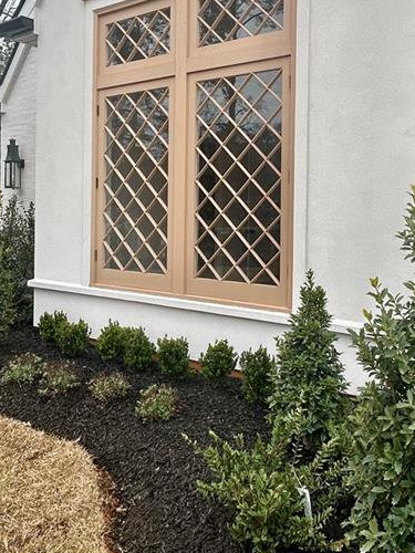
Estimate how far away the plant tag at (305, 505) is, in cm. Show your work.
Edges: (302, 486), (311, 521)
Real size ~ 17.6 cm
Size in the image = sqrt((311 - 302)**2 + (521 - 486)**2) = 36 px
Focal length ~ 500 px
Distance from the camera = focal length * real size / size in the image = 500 * 17.6 / 36 = 244.4 cm
